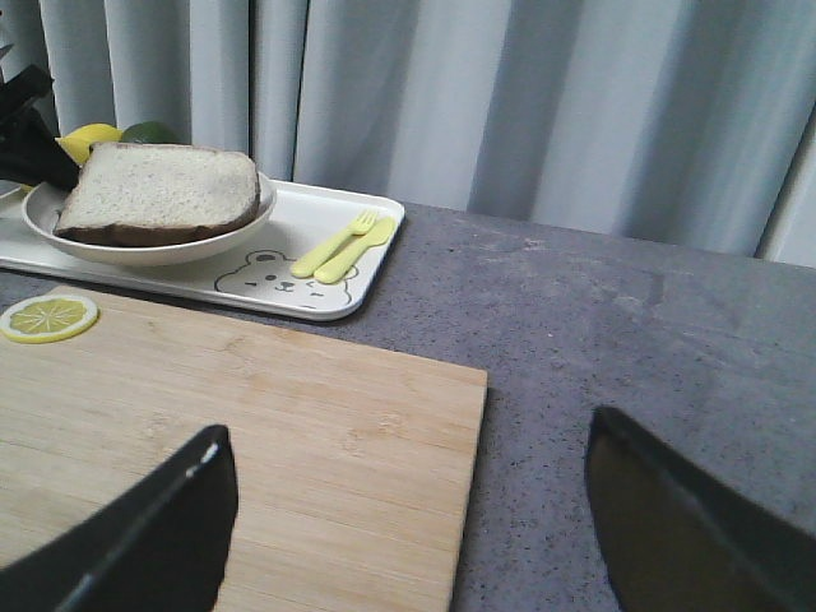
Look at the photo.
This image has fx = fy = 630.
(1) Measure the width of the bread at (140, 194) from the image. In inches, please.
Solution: 6.0 in.
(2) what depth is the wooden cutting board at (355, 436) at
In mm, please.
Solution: 358 mm.
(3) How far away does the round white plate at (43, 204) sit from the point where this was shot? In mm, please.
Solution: 541 mm.
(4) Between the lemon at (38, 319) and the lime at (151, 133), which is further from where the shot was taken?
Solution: The lime.
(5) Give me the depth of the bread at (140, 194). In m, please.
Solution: 0.522 m.
